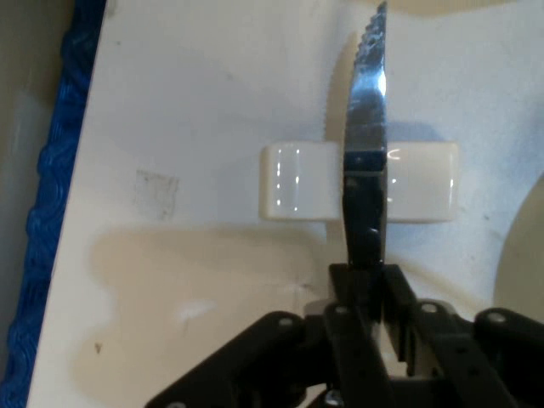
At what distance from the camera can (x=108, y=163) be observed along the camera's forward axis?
22.4 centimetres

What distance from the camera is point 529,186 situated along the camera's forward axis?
0.210m

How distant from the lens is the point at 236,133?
220 millimetres

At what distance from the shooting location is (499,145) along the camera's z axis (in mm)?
212

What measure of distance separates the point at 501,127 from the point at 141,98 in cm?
15.1

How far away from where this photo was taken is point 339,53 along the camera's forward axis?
218mm

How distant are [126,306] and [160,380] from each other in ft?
0.114

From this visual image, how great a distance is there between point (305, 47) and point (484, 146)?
0.279ft

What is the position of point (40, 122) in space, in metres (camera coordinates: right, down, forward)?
(-0.198, -0.069, 0.444)

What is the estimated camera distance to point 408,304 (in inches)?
5.62

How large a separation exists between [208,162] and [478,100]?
0.378 feet

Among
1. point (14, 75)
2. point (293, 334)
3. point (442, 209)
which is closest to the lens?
point (293, 334)

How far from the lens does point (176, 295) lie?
0.221m

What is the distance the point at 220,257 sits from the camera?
22.0 cm

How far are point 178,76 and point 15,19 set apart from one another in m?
0.224

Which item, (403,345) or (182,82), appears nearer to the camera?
(403,345)

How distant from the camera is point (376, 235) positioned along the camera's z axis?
0.171 metres

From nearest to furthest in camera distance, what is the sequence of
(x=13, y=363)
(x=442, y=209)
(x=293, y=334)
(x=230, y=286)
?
(x=293, y=334)
(x=442, y=209)
(x=230, y=286)
(x=13, y=363)

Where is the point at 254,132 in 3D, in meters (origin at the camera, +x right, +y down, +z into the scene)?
(-0.008, -0.031, 0.220)

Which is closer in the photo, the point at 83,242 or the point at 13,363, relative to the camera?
the point at 83,242

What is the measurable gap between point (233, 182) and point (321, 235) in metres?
0.044

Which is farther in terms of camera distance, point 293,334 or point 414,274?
point 414,274

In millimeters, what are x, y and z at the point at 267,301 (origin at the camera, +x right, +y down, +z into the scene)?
(-2, 42, 218)
